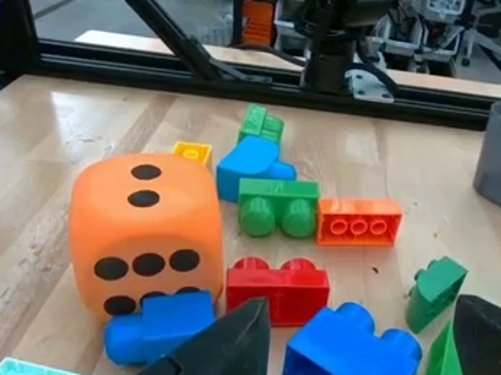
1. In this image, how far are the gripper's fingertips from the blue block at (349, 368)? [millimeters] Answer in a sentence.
The straight-line distance between the gripper tips and the blue block at (349, 368) is 147 mm.
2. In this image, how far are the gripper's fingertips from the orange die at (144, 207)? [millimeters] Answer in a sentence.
The straight-line distance between the gripper tips and the orange die at (144, 207) is 177 mm.
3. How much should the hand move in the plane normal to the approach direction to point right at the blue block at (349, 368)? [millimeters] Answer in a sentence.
The gripper should go 8 mm to the right and 97 mm down.
